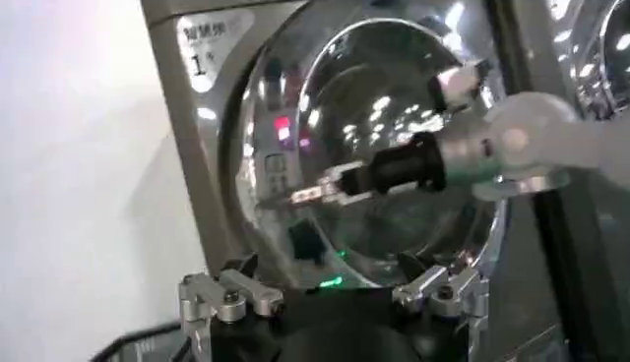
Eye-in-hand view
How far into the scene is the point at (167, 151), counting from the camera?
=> approximately 941 mm
